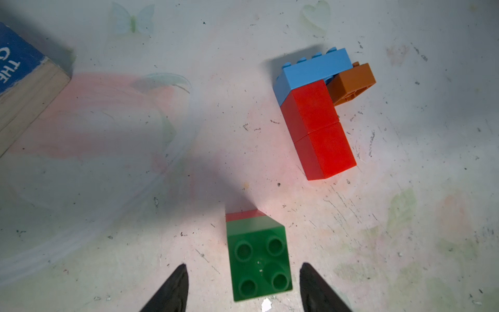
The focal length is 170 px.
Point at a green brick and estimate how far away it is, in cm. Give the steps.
Pixel: (260, 272)
Endpoints: (229, 261), (288, 253)
Span in the image = √((288 − 229)² + (261 − 253)²) = 60 px
Physical span ≈ 3.1 cm
Distance = focal length × physical span / span in the image = 170 × 3.1 / 60 = 8.8 cm
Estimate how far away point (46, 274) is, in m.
0.14
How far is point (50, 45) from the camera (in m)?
0.16
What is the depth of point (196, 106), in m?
0.17
